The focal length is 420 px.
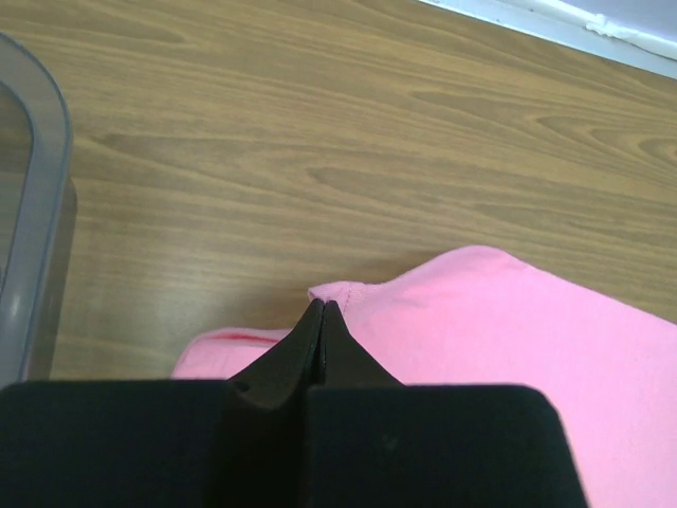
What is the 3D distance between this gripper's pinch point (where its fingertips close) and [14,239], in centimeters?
11.0

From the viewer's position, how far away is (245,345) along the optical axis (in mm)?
228

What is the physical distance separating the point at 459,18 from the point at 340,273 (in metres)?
0.209

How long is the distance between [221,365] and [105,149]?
13.8 centimetres

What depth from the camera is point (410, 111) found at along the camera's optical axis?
27.9cm

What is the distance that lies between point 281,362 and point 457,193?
0.721 feet

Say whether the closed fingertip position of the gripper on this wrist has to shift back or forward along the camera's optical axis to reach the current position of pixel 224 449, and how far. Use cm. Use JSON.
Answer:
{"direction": "back", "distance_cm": 11.4}

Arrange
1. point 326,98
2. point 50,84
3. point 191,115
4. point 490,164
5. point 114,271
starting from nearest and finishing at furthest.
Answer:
point 50,84 < point 114,271 < point 191,115 < point 326,98 < point 490,164

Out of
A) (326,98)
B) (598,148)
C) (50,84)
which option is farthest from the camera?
(598,148)

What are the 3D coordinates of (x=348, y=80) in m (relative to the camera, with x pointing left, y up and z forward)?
(-0.005, 0.118, 0.272)

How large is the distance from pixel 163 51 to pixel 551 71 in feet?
0.899

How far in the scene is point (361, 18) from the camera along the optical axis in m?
0.280

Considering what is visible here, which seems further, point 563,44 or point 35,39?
point 563,44

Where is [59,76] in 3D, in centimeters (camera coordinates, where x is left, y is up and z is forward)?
(16.0, 10.4, 23.2)

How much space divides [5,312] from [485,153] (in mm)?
275

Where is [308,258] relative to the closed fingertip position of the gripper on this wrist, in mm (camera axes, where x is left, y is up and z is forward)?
(14, 17, 100)

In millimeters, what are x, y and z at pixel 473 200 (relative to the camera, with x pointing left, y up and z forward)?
(-89, 40, 280)

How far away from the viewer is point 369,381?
0.079m

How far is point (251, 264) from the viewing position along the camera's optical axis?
0.793 ft

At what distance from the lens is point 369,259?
258 mm

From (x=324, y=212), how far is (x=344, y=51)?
11.2cm

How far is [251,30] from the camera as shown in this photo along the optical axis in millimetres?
262

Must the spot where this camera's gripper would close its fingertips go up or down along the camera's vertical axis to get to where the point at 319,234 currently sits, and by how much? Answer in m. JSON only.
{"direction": "up", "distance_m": 0.032}

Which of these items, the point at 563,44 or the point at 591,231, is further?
the point at 563,44

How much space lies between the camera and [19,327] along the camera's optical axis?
0.445 feet

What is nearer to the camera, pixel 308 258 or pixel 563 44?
pixel 308 258

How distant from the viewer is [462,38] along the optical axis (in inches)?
11.67
